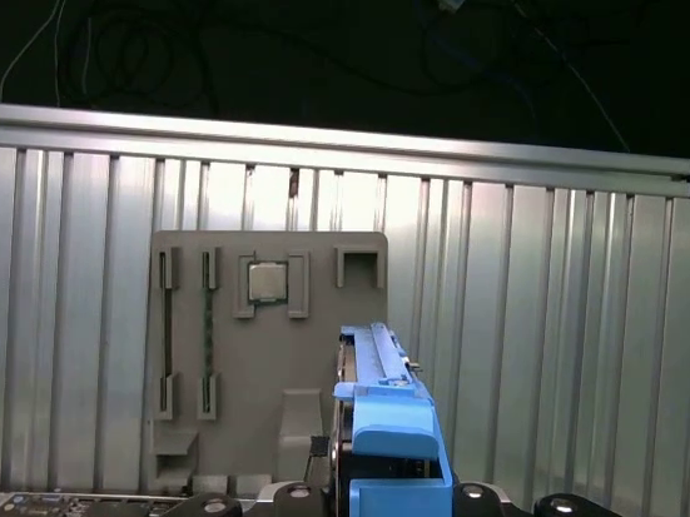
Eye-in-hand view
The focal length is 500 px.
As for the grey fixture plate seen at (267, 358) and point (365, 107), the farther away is point (365, 107).
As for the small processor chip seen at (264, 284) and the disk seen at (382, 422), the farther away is the small processor chip.
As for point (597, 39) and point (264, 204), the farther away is point (597, 39).
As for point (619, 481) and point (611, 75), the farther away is point (611, 75).
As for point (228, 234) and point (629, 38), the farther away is point (629, 38).
